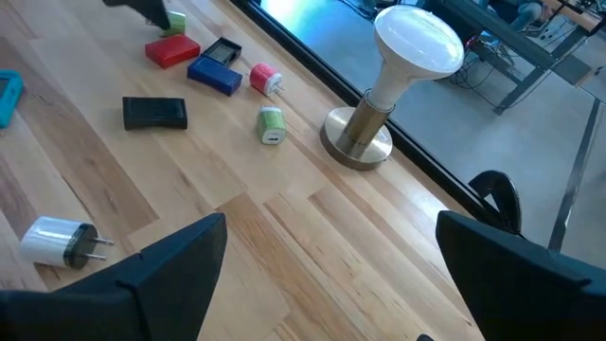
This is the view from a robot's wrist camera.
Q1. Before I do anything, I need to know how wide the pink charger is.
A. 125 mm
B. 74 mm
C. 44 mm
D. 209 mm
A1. C

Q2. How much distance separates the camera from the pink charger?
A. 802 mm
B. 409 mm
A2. B

